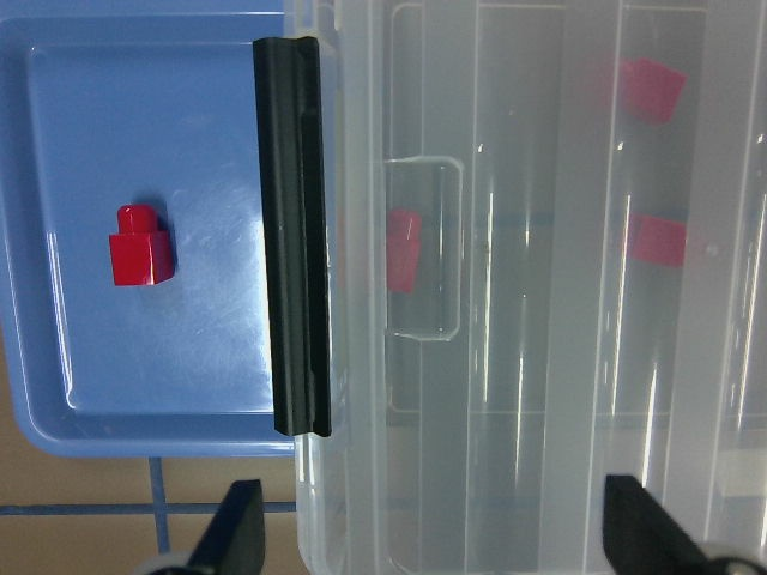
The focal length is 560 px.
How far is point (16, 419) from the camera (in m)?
0.420
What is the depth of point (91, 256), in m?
0.427
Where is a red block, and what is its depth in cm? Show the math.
Pixel: (142, 256)
Edges: (136, 205), (144, 284)
Size in the image = sqrt((144 - 136)**2 + (284 - 205)**2) = 79 px
Actual size ~ 5.7 cm
Distance from the camera = focal length * actual size / size in the image = 560 * 5.7 / 79 = 40.4 cm
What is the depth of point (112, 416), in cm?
44.7
